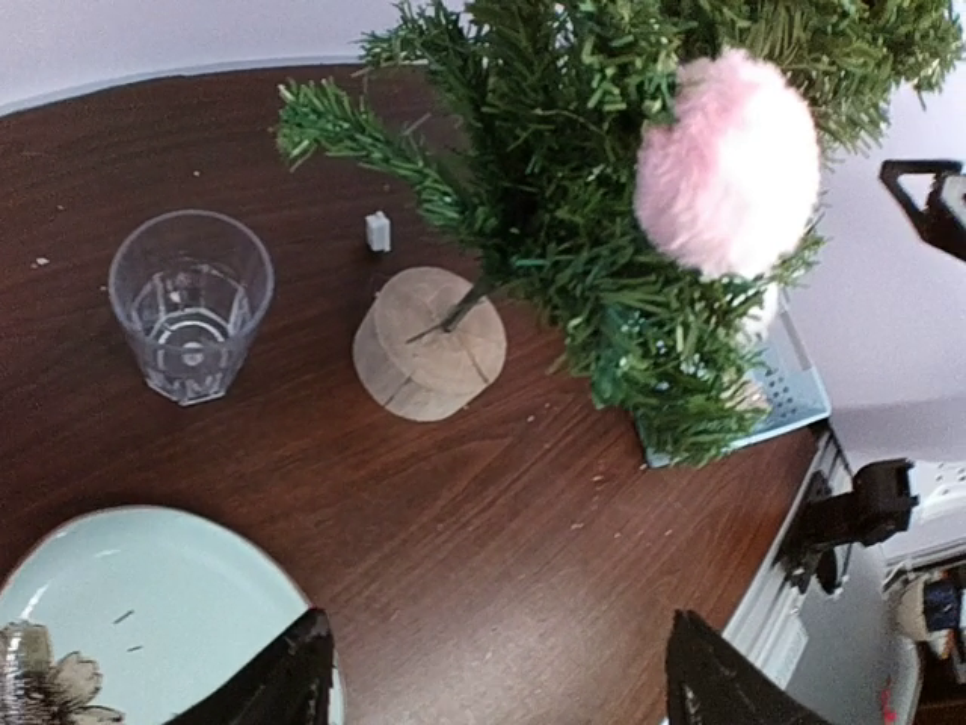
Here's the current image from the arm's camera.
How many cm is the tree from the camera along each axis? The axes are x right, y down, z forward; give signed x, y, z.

(3.6, -6.9, 18.4)

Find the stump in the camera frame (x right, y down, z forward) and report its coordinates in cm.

(-4.1, -2.3, 31.6)

